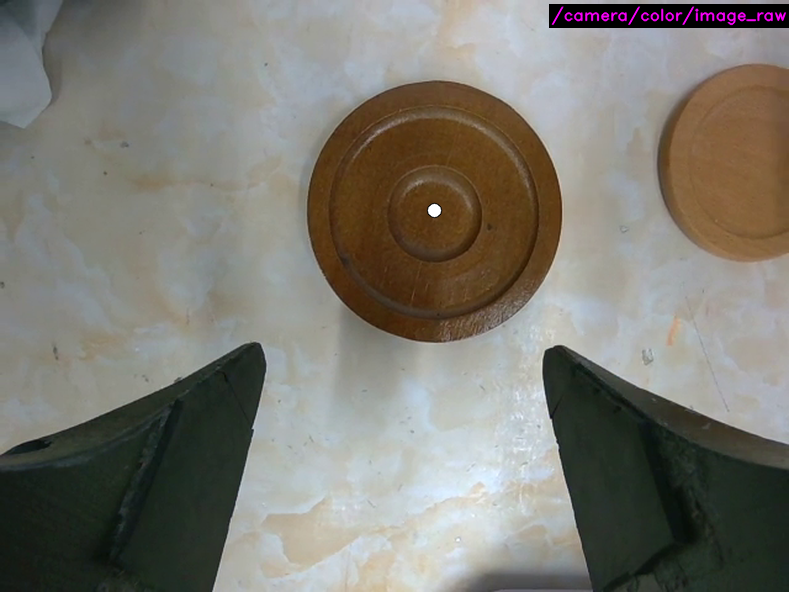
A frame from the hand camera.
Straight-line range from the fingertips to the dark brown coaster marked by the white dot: 8.4 cm.
